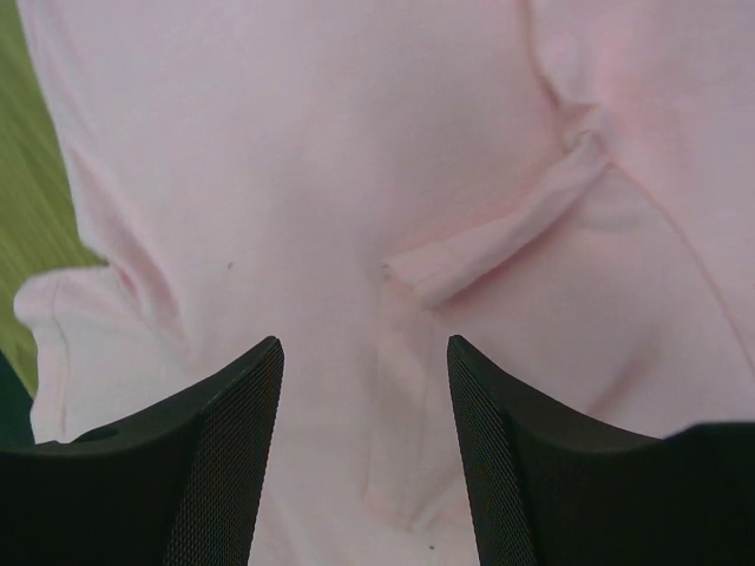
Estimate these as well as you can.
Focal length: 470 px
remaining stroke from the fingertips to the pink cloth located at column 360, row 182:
0.079 metres
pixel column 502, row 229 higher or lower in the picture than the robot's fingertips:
higher
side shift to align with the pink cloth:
0.003 metres left
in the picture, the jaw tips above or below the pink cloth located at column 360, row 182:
below
